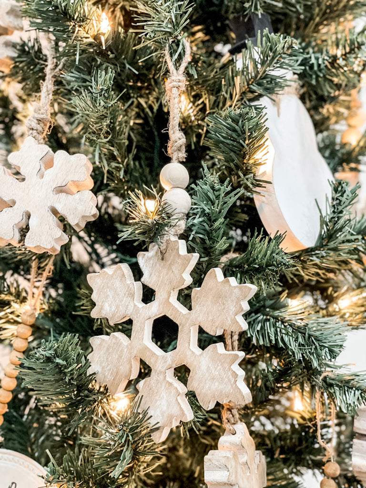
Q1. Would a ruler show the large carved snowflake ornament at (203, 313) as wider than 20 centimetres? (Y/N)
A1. N

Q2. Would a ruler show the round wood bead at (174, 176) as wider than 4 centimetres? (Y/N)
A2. N

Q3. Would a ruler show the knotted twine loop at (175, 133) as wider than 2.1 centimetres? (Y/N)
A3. N

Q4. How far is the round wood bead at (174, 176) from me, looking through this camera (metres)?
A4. 0.405 metres

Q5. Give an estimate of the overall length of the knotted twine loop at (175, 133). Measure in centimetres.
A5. 13.4 centimetres

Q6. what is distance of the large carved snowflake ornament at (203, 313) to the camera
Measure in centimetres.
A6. 38.5 centimetres

